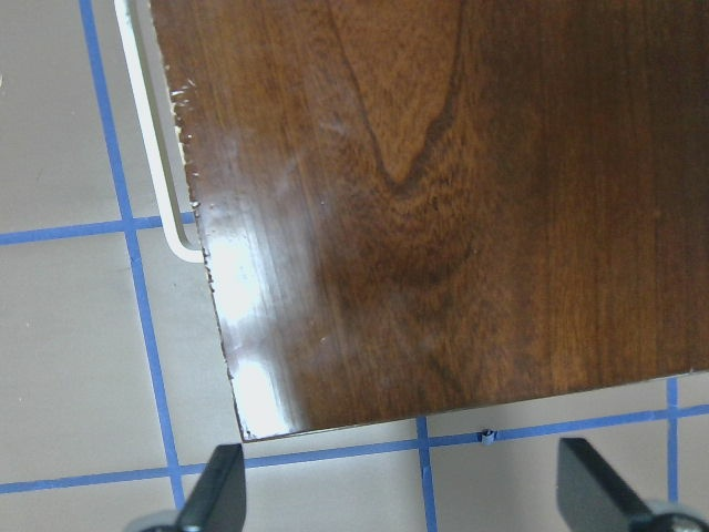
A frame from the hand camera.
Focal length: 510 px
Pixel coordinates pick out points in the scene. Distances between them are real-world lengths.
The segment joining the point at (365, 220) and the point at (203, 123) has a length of 9 centimetres.
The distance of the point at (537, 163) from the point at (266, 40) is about 14 centimetres.
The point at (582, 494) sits 13 centimetres from the camera.
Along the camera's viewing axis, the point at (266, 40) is 23 centimetres out.
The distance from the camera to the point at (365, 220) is 25 centimetres.
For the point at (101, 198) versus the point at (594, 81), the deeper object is the point at (101, 198).
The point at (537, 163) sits 24 centimetres from the camera.
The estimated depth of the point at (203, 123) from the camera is 24 centimetres.
